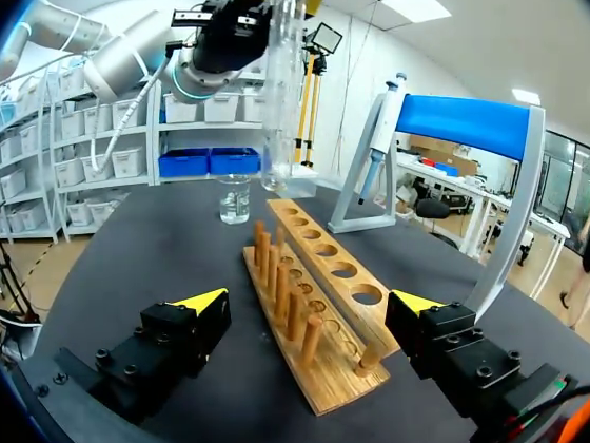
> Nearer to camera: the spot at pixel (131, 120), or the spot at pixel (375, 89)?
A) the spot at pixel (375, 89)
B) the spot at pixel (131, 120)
B)
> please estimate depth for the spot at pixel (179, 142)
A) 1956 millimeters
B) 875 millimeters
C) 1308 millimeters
A)
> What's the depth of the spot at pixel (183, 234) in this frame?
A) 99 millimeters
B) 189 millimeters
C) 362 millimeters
C)
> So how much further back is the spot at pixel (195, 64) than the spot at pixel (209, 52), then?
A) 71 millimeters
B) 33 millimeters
B)
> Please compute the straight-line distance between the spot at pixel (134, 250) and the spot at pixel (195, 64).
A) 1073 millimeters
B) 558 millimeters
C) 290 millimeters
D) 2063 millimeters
C)
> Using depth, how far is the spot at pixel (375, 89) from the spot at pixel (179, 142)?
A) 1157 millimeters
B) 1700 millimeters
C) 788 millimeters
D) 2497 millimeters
D)
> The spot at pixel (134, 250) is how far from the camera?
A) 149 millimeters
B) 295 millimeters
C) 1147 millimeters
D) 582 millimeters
B)
